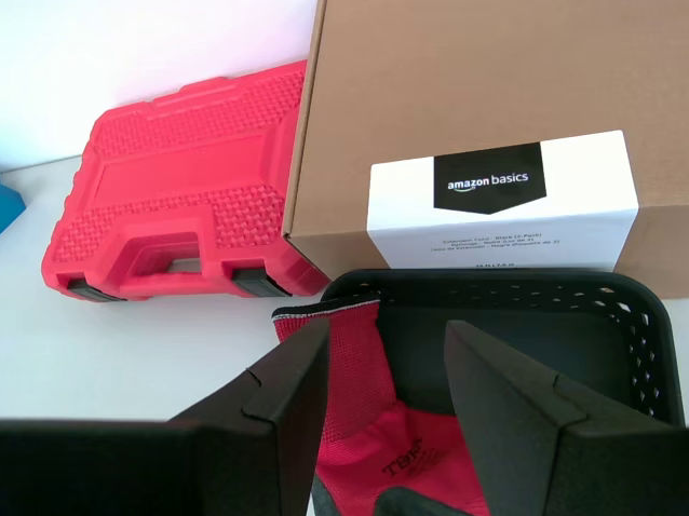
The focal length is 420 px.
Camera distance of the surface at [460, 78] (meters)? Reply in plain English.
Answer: From the lens, the surface at [460, 78] is about 0.231 m away.
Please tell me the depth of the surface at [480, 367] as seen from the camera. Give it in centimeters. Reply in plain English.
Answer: Looking through the camera, the surface at [480, 367] is about 8.1 cm away.
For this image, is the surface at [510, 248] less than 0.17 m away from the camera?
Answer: Nope
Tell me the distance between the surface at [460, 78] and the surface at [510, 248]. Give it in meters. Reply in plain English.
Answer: The distance from the surface at [460, 78] to the surface at [510, 248] is 0.099 m.
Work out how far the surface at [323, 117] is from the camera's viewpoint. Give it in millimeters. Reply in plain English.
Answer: The camera is separated from the surface at [323, 117] by 257 mm.
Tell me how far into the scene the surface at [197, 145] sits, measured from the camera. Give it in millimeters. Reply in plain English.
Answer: In camera coordinates, the surface at [197, 145] has a depth of 354 mm.
